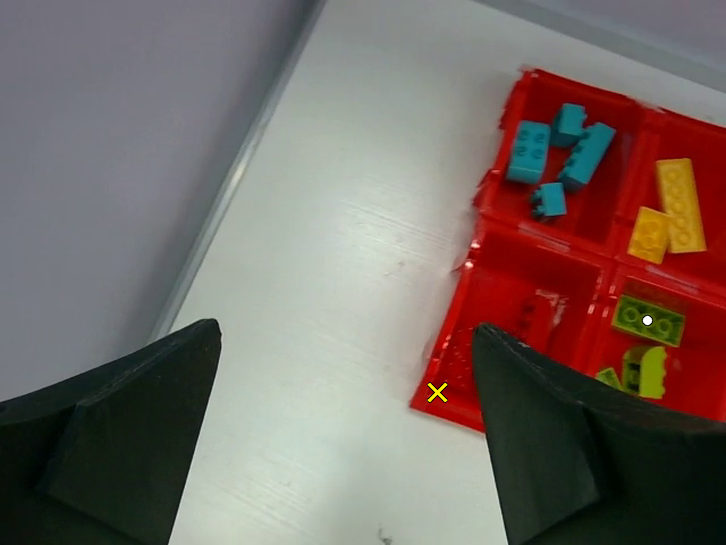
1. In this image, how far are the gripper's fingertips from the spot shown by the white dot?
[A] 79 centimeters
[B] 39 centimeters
B
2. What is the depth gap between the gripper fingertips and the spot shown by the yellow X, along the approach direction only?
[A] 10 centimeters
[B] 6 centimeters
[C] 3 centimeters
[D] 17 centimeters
A
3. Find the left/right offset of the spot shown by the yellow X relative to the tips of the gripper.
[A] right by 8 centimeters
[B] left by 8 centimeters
A
